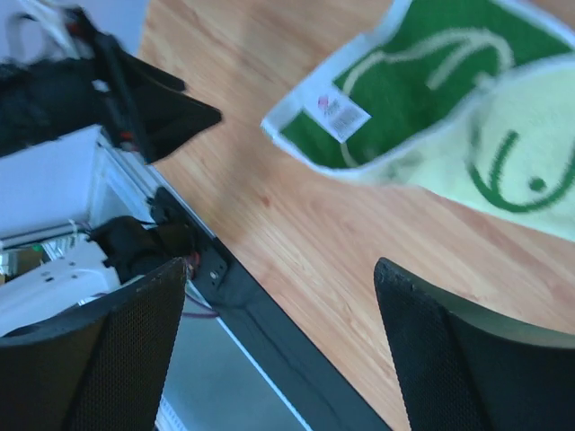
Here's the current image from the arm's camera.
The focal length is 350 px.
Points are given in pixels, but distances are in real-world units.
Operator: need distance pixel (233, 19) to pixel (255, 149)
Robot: 16.9 centimetres
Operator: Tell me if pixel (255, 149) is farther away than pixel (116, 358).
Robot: yep
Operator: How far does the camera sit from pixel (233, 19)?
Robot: 44.7 centimetres
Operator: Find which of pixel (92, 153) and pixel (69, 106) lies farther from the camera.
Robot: pixel (92, 153)
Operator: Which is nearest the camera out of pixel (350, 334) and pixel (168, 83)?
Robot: pixel (168, 83)
